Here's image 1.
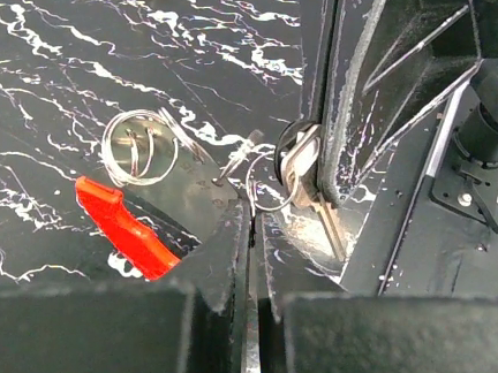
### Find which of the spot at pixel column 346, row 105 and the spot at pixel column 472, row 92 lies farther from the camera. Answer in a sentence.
Measured from the camera, the farther of the spot at pixel column 346, row 105 and the spot at pixel column 472, row 92 is the spot at pixel column 472, row 92.

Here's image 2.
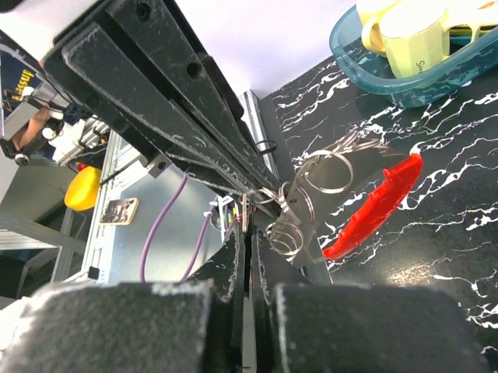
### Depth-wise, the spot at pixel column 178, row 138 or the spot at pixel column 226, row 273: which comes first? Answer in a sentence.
Between the spot at pixel column 178, row 138 and the spot at pixel column 226, row 273, the one closer to the camera is the spot at pixel column 226, row 273.

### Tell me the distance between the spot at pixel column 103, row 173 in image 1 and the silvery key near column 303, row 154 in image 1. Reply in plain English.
Straight-line distance, the spot at pixel column 103, row 173 in image 1 to the silvery key near column 303, row 154 in image 1: 37.8 cm.

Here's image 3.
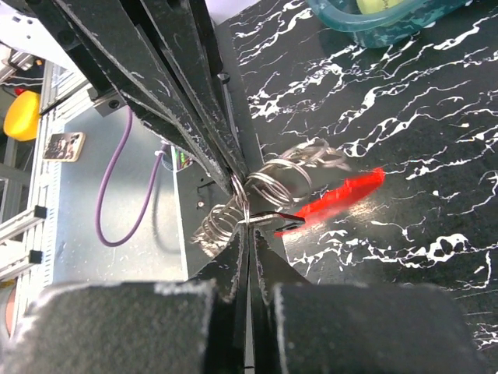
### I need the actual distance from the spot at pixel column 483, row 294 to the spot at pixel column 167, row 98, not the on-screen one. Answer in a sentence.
The 3D distance between the spot at pixel column 483, row 294 and the spot at pixel column 167, row 98 comes to 35.3 cm.

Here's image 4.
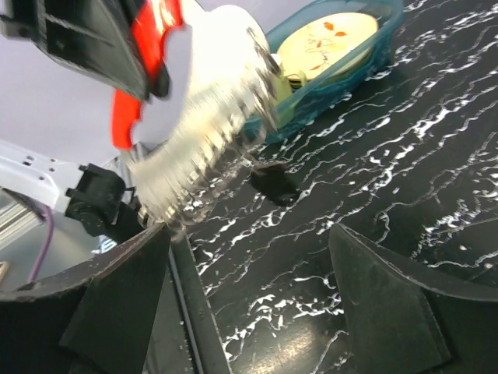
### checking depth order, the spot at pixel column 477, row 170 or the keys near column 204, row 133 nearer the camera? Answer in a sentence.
In the comparison between the spot at pixel column 477, row 170 and the keys near column 204, row 133, the closer to the camera is the keys near column 204, row 133.

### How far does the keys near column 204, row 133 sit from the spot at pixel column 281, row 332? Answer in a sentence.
In the real scene, the spot at pixel column 281, row 332 and the keys near column 204, row 133 are separated by 27.4 cm, point to point.

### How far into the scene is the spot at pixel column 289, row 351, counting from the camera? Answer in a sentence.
Looking through the camera, the spot at pixel column 289, row 351 is about 33.2 cm away.

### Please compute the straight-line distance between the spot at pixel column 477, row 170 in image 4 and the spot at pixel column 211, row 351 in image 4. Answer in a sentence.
A string stretched from the spot at pixel column 477, row 170 in image 4 to the spot at pixel column 211, row 351 in image 4 would measure 39.1 cm.

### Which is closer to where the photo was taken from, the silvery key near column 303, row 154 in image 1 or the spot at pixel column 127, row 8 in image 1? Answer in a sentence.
The silvery key near column 303, row 154 in image 1 and the spot at pixel column 127, row 8 in image 1 differ in depth, and the closer of them is the silvery key near column 303, row 154 in image 1.

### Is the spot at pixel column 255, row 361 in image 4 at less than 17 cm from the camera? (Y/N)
N

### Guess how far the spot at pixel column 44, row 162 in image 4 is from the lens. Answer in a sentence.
The camera sees the spot at pixel column 44, row 162 in image 4 at a depth of 42.2 cm.

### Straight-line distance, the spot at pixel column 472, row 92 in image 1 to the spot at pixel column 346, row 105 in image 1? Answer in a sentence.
distance from the spot at pixel column 472, row 92 in image 1 to the spot at pixel column 346, row 105 in image 1 is roughly 53.1 cm

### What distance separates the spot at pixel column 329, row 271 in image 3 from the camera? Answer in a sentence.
The z-distance from the camera to the spot at pixel column 329, row 271 in image 3 is 38.1 cm.

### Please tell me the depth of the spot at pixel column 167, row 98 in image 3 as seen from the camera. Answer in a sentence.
Along the camera's viewing axis, the spot at pixel column 167, row 98 in image 3 is 12.4 cm out.

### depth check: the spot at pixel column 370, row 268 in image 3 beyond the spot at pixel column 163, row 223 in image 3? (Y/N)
N

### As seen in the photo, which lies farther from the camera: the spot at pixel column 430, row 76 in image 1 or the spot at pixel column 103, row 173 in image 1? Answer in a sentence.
Between the spot at pixel column 430, row 76 in image 1 and the spot at pixel column 103, row 173 in image 1, the greater distance from the camera belongs to the spot at pixel column 103, row 173 in image 1.

